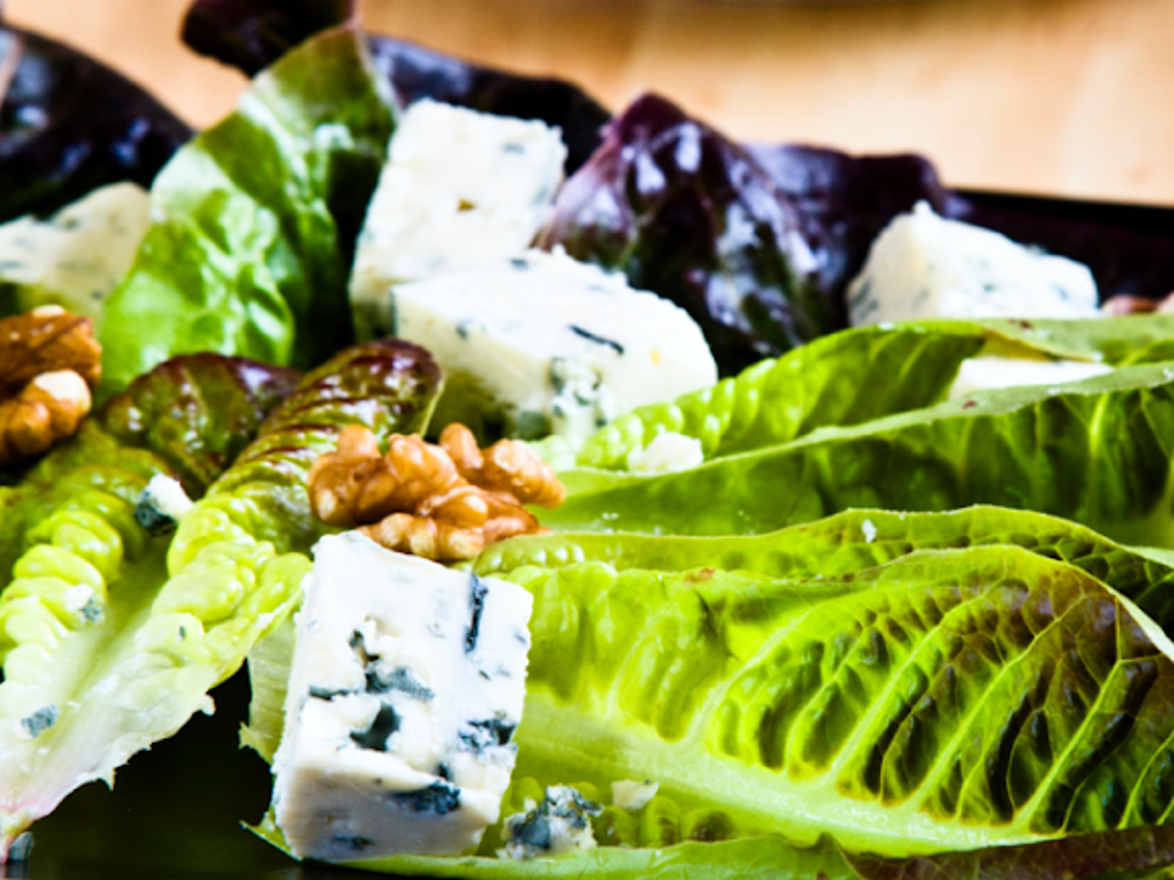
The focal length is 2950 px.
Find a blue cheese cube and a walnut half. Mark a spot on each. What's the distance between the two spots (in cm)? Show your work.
Blue cheese cube: at (549, 344), depth ≈ 33.9 cm
Walnut half: at (432, 492), depth ≈ 31.1 cm
Offset in the image plane ≈ 1.8 cm
Depth offset = 33.9 − 31.1 = 2.8 cm
Distance = √(offset in the image plane² + depth offset²) = √(1.8² + 2.8²) = 3.3 cm
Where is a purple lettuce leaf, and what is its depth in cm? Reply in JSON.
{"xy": [411, 69], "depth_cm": 39.2}
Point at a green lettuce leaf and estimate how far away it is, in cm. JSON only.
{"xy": [871, 733], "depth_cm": 28.9}
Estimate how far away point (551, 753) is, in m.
0.295
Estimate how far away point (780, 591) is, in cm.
29.4
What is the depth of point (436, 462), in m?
0.312
